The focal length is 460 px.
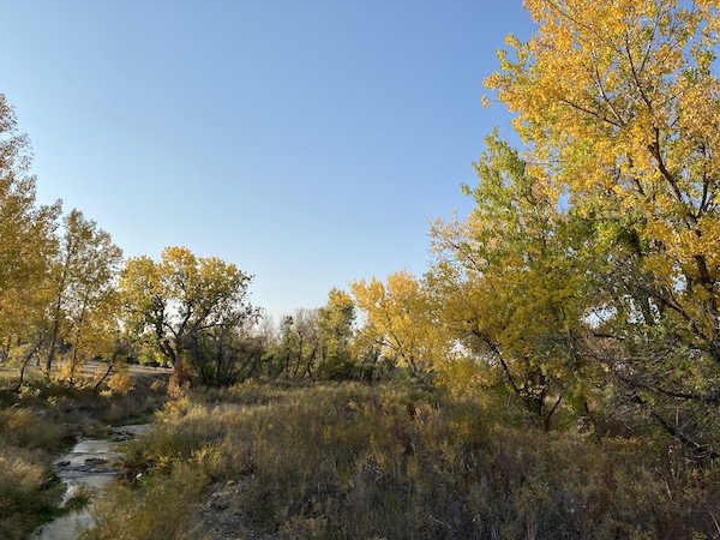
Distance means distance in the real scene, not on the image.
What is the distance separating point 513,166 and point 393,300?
1608cm

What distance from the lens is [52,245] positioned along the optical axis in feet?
61.4

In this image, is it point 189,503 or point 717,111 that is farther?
point 189,503

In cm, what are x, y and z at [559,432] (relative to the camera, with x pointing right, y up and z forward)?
(447, -363, 1008)

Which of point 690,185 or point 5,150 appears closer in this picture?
point 690,185

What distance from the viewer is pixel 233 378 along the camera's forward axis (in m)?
36.4

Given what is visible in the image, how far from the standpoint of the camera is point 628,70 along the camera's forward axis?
20.8 ft

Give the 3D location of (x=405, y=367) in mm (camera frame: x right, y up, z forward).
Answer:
(2836, -6099, 28387)

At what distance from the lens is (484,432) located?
9336 millimetres

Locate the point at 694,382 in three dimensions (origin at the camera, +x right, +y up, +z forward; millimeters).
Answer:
(4328, -1453, 5784)

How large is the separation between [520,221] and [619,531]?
7.50 m

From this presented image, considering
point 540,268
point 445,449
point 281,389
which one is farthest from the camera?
point 281,389

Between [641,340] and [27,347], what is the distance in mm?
26411

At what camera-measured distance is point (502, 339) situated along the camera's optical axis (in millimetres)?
10137

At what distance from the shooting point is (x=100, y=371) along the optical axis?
3263cm

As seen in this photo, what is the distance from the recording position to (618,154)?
661cm

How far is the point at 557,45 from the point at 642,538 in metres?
6.73

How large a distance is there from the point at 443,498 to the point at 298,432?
17.5 ft

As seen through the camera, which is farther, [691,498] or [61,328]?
[61,328]

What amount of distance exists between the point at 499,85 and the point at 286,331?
1444 inches

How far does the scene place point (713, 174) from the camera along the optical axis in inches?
246

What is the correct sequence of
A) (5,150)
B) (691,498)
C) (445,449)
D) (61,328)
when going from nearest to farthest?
(691,498) < (445,449) < (5,150) < (61,328)

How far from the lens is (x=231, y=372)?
36.6 m
